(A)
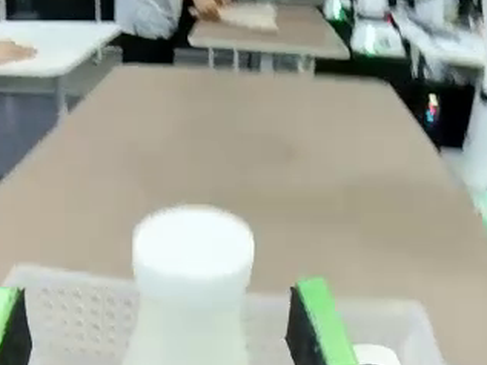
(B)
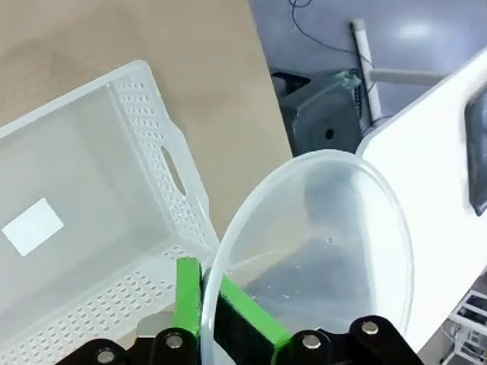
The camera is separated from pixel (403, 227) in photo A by 619 mm.
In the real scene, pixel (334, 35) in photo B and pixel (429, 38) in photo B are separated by 833 mm, point to point.
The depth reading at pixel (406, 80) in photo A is 2180 mm.
